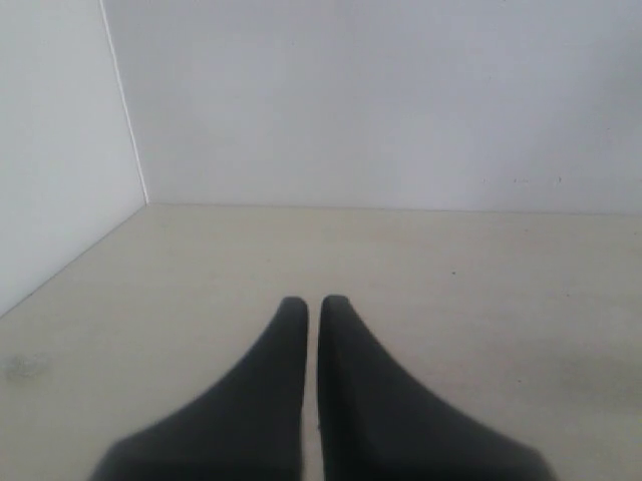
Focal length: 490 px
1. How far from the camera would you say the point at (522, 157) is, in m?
The image puts the point at (522, 157) at a depth of 0.632 meters.
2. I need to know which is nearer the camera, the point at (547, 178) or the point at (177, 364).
Of the point at (177, 364) and the point at (547, 178), the one nearer the lens is the point at (177, 364).
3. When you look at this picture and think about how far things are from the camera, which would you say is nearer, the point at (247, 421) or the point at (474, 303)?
Of the point at (247, 421) and the point at (474, 303), nearest the camera position is the point at (247, 421).
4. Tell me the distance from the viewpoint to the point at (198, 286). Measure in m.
The depth of the point at (198, 286) is 0.552 meters.
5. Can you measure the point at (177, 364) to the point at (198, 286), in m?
The distance separating the point at (177, 364) and the point at (198, 286) is roughly 0.130 meters.
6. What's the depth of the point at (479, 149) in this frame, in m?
Along the camera's viewing axis, the point at (479, 149) is 0.638 meters out.
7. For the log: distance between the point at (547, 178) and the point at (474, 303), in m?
Straight-line distance, the point at (547, 178) to the point at (474, 303): 0.252 meters.
